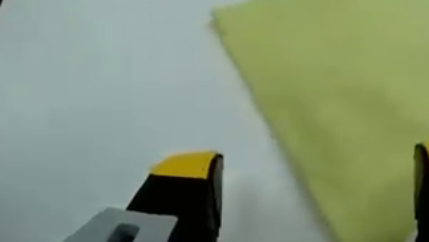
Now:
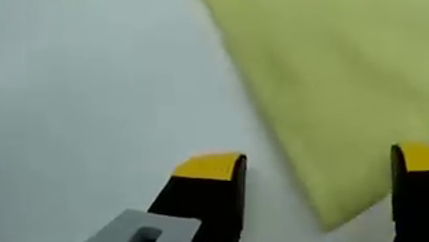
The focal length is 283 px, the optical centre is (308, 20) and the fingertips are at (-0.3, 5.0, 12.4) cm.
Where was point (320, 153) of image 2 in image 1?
[346, 194]
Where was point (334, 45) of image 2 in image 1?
[357, 90]
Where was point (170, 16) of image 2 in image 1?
[193, 67]
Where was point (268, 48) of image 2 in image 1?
[293, 96]
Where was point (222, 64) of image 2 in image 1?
[247, 112]
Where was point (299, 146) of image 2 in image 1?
[325, 189]
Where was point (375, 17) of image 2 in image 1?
[397, 58]
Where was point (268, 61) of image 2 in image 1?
[294, 110]
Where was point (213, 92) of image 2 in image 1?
[239, 140]
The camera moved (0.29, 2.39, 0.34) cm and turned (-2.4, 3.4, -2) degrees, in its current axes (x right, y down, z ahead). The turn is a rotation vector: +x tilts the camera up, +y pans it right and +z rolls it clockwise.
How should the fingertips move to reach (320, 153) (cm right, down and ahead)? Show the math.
In image 1: (346, 194)
Lens distortion: too large to triangulate
Depth ≈ 13.9 cm
Right of the camera ≈ 0.7 cm
Down from the camera ≈ 7.1 cm
Offset = (right, down, depth) - fingertips = (0.7, 7.1, 13.9) - (-0.3, 5.0, 12.4) = (1.0, 2.1, 1.5) cm
Between the fingers? no
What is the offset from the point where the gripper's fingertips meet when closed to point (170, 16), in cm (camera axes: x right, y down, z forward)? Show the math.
In image 1: (193, 67)
Lens distortion: too large to triangulate
Depth ≈ 19.2 cm
Right of the camera ≈ -10.2 cm
Down from the camera ≈ -0.3 cm
Offset = (right, down, depth) - fingertips = (-10.2, -0.3, 19.2) - (-0.3, 5.0, 12.4) = (-9.9, -5.3, 6.8) cm
Between the fingers? no
